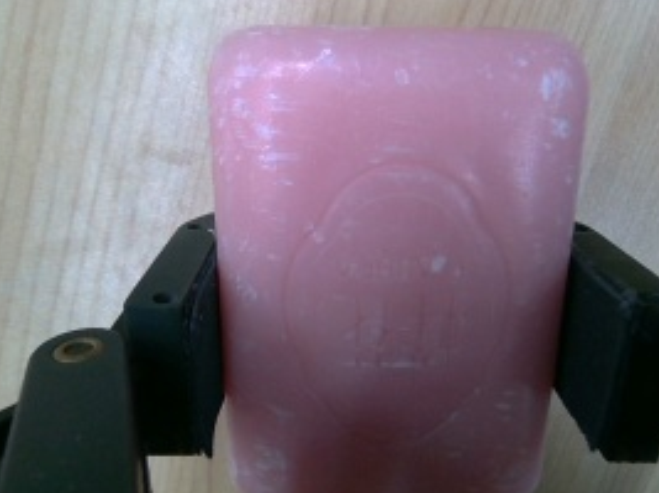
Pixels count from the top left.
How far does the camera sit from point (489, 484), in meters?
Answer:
0.087
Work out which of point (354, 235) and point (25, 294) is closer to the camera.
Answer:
point (354, 235)
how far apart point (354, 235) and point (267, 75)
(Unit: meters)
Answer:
0.025
